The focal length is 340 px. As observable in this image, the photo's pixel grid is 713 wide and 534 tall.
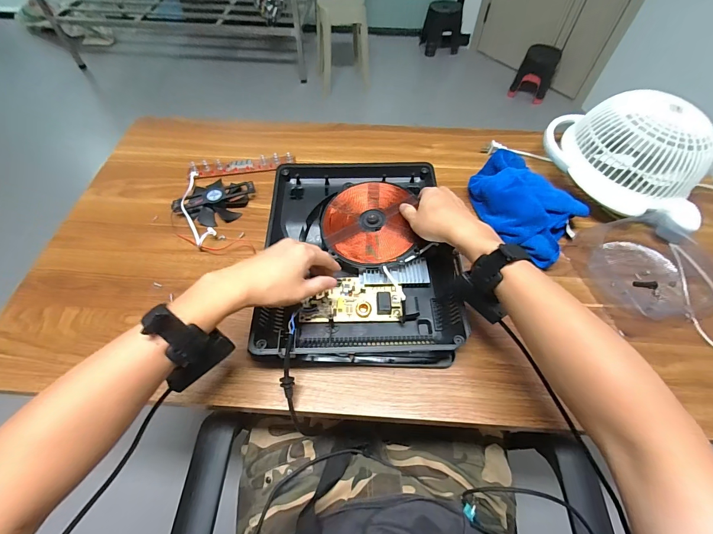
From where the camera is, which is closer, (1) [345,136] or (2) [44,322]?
(2) [44,322]

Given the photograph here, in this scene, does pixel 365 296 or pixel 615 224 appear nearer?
pixel 365 296

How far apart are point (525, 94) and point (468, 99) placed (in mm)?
362

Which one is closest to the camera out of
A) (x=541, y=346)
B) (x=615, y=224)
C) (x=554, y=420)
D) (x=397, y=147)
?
(x=541, y=346)

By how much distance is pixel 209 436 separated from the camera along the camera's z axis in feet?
1.607

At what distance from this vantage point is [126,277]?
52.7 centimetres

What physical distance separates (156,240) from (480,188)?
56.1 centimetres

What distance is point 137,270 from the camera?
53.5 centimetres

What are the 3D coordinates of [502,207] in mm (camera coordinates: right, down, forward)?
(237, -98, 550)

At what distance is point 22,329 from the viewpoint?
0.483m

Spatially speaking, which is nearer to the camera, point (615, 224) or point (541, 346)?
point (541, 346)

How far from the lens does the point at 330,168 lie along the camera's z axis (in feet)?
1.978

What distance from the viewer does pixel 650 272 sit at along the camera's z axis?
542mm

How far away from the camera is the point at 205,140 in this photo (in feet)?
2.334

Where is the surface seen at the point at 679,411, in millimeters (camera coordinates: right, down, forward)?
(245, 110, 256)

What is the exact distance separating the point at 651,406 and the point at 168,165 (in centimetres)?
78.9

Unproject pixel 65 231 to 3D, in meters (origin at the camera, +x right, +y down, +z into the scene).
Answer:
(-0.503, -0.061, 0.583)

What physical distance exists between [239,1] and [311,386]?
252.6 centimetres

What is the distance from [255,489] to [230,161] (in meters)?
0.584

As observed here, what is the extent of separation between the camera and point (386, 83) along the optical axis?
245.1cm

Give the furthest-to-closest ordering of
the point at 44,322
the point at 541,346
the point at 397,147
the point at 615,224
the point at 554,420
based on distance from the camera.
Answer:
the point at 397,147 > the point at 615,224 > the point at 44,322 > the point at 554,420 > the point at 541,346

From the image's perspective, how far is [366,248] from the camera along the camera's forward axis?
495 mm

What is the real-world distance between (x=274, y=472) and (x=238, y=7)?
259.3 centimetres
